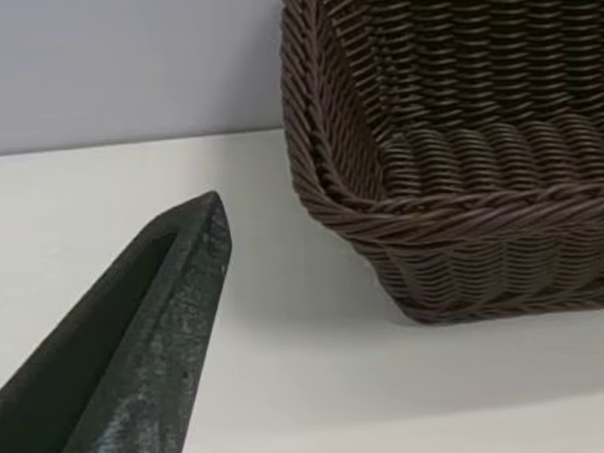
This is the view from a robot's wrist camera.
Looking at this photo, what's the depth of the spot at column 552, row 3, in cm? roughly 47.0 cm
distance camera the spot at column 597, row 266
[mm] roughly 382 mm
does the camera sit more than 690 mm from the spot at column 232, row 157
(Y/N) N
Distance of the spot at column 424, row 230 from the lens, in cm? roughly 33.4 cm
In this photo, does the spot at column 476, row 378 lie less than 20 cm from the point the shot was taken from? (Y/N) N
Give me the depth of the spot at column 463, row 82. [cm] roughly 50.0 cm
